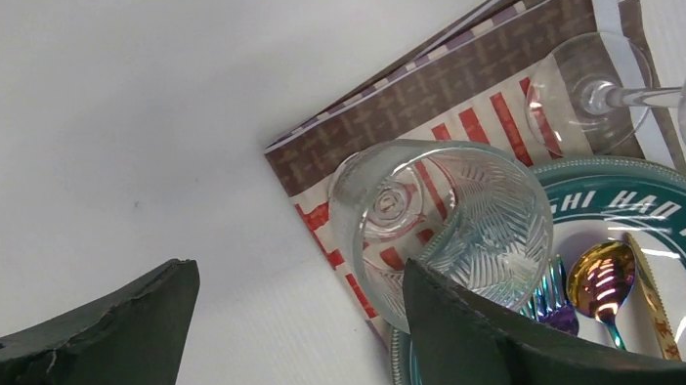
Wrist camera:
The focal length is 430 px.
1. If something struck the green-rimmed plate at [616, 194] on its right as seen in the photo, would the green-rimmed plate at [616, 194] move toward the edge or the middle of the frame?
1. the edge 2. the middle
2. the middle
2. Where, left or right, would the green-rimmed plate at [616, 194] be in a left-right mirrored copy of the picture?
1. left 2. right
1. left
